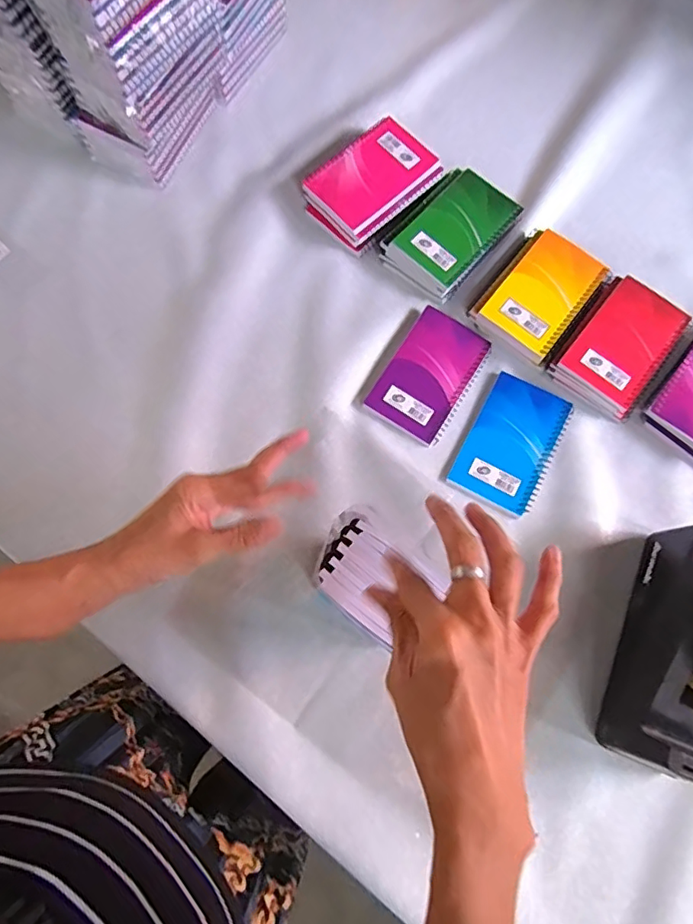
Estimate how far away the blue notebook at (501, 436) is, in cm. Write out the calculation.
Edges: (539, 387), (483, 501)
Real size ≈ 12.7 cm
Apparent size = √((539 - 483)² + (501 - 387)²) = 127 px
Focal length ≈ 540 px
Distance from the camera = focal length · real size / apparent size = 540 · 12.7 / 127 = 54.0 cm
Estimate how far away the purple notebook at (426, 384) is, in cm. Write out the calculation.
Edges: (461, 323), (396, 427)
Real size ≈ 12.6 cm
Apparent size = √((461 - 396)² + (427 - 323)²) = 123 px
Distance from the camera = focal length · real size / apparent size = 540 · 12.6 / 123 = 55.3 cm
